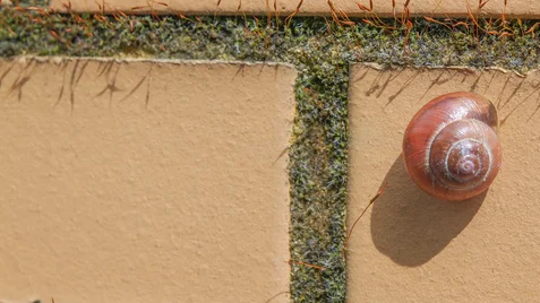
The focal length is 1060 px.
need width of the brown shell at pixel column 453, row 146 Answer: I'd put it at 2.0 centimetres.
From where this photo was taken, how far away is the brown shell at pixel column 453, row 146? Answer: That's 21.6 centimetres.
